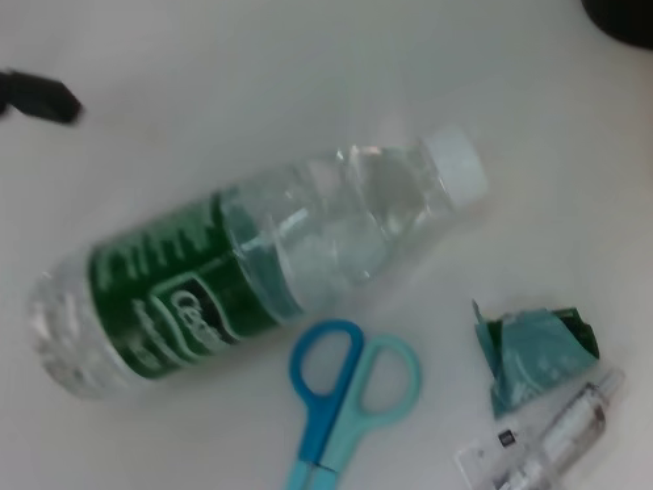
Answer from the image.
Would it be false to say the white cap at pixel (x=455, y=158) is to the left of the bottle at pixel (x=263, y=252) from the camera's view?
yes
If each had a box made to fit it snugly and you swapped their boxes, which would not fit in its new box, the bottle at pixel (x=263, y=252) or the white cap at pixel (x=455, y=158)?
the bottle
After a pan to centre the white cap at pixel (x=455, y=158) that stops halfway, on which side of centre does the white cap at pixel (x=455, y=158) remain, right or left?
right
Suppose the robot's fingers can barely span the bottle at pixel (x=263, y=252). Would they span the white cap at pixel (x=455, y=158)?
yes
